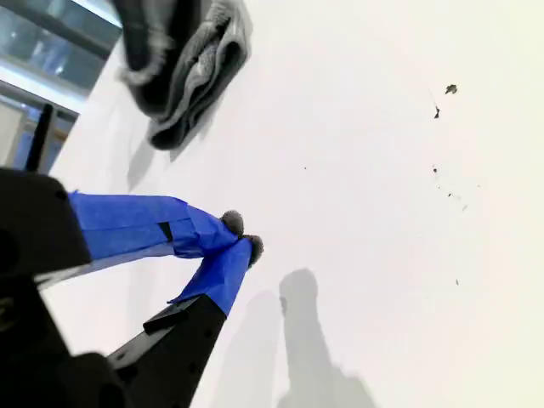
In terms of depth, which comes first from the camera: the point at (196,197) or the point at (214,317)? the point at (214,317)
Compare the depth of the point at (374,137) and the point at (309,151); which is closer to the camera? the point at (374,137)
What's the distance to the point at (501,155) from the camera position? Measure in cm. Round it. 11 cm
